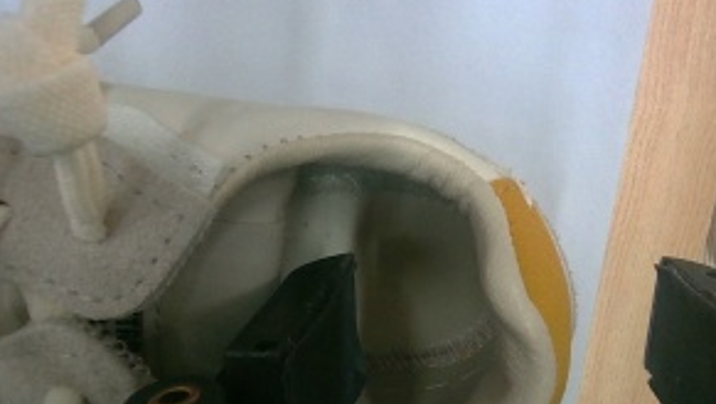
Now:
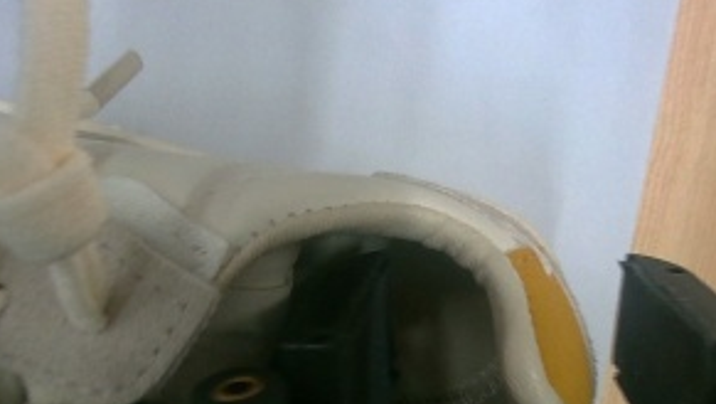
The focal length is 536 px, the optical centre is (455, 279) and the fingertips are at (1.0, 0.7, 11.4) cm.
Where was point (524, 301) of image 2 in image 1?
[505, 224]
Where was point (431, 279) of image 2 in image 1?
[418, 228]
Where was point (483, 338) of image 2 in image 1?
[470, 288]
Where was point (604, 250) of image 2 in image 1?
[591, 216]
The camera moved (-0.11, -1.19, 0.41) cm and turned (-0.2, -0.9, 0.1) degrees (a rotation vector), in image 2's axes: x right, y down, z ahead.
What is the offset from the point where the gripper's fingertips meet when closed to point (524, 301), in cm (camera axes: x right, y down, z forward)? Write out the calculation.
In image 1: (505, 224)
Lens distortion: small
Without the rotation = (505, 224) rotated by (0.2, 0.9, -0.1) degrees = (513, 222)
Disparity in y = 222 - 301 = -79 px
Pixels from centre = 222 - 279 = -57 px
Depth = (focal length * move down - pixels from centre * move ahead) / disparity = (536 * (-1.19) - (-57) * 0.41) / (-79) = (-637.84 - (-23.37)) / (-79) = -614.47 / (-79) = 7.8 cm
Right of the camera = (x - centre x) * depth / focal length = (524 - 455) * 7.8 / 536 = 1.0 cm
Down from the camera = (y - centre y) * depth / focal length = (301 - 279) * 7.8 / 536 = 0.3 cm
From the fingertips = (right, down, depth) - fingertips = (1.0, 0.3, 7.8) - (1.0, 0.7, 11.4) = (0.0, -0.4, -3.6) cm
Is that point where the fingertips would close? maybe
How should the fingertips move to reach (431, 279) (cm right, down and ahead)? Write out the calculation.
In image 1: (418, 228)
Lens distortion: small
Without the rotation = (418, 228) rotated by (0.2, 0.9, -0.1) degrees = (426, 226)
Disparity in y = 226 - 279 = -53 px
Pixels from centre = 226 - 279 = -53 px
Depth = (focal length * move down - pixels from centre * move ahead) / disparity = (536 * (-1.19) - (-53) * 0.41) / (-53) = (-637.84 - (-21.73)) / (-53) = -616.11 / (-53) = 11.6 cm
Right of the camera = (x - centre x) * depth / focal length = (431 - 455) * 11.6 / 536 = -0.5 cm
Down from the camera = (y - centre y) * depth / focal length = (279 - 279) * 11.6 / 536 = 0.0 cm
From the fingertips = (right, down, depth) - fingertips = (-0.5, 0.0, 11.6) - (1.0, 0.7, 11.4) = (-1.5, -0.7, 0.2) cm
Is that point where the fingertips would close? yes
